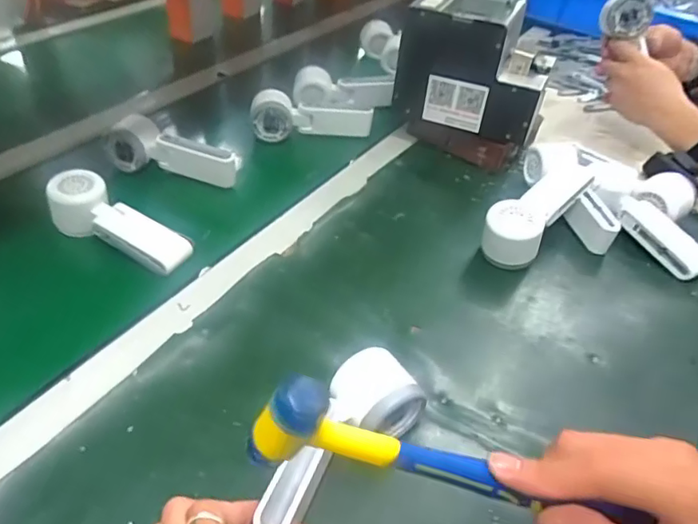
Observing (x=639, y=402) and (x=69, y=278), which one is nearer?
(x=639, y=402)

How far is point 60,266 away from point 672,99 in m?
0.801

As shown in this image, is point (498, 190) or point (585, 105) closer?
point (498, 190)

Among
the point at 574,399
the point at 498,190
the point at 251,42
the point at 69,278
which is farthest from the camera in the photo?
the point at 251,42

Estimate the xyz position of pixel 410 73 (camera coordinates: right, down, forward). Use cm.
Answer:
(7.6, -23.4, 69.3)

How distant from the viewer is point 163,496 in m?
0.377

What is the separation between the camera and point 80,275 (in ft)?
1.931

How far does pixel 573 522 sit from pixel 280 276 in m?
0.325

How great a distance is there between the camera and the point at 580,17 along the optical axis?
1.172 m

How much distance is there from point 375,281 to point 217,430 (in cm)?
22.0

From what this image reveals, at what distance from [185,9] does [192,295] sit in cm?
67.6

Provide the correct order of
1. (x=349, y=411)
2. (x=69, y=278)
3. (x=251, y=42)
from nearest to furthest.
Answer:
(x=349, y=411) → (x=69, y=278) → (x=251, y=42)

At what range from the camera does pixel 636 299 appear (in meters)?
0.582

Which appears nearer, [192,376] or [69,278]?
[192,376]

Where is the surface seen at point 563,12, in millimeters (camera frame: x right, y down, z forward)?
(435, -508, 1156)

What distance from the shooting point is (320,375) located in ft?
1.538

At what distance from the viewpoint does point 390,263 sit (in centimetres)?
59.2

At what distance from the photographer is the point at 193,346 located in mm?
466

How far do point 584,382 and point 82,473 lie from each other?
1.348ft

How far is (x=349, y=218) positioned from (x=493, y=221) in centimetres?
15.5

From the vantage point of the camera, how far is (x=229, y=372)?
456 mm

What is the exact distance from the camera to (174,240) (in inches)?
21.51

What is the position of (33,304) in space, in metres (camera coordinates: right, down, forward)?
(-0.336, 0.046, 0.576)
